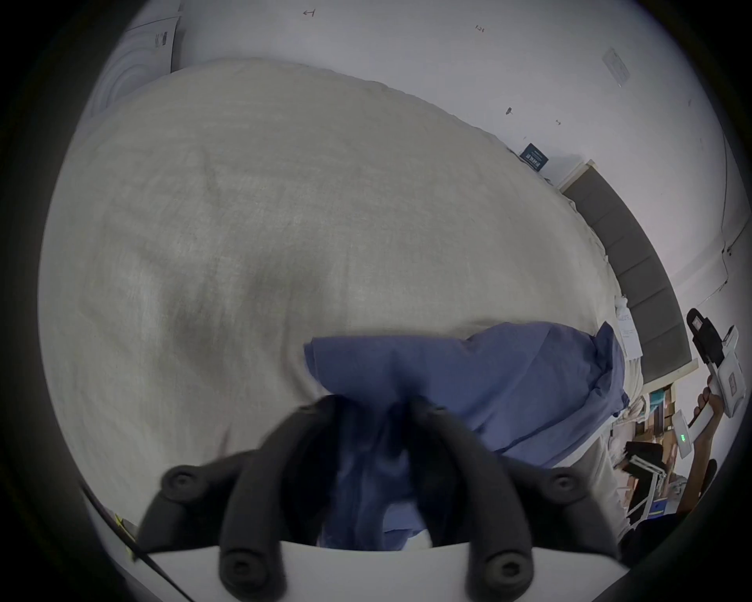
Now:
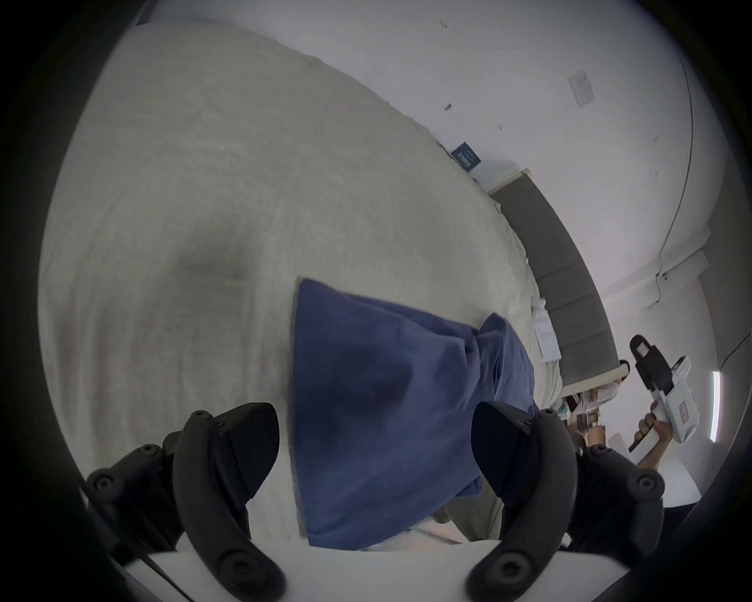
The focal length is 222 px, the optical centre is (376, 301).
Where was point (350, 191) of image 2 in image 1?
[503, 242]
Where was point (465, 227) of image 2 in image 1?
[561, 242]
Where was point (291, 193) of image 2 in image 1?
[481, 254]
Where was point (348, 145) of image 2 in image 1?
[482, 194]
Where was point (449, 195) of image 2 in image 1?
[543, 214]
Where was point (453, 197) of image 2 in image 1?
[546, 214]
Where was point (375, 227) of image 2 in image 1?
[522, 268]
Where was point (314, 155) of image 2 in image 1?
[474, 213]
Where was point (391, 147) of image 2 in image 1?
[499, 181]
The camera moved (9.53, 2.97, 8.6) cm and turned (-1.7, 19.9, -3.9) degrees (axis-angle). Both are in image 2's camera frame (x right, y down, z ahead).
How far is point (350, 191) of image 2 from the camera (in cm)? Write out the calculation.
In image 1: (503, 242)
Lens distortion: too large to triangulate
Depth ≈ 19.2 cm
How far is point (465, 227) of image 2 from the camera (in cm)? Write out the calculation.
In image 1: (561, 242)
Lens distortion: too large to triangulate
Depth ≈ 42.5 cm
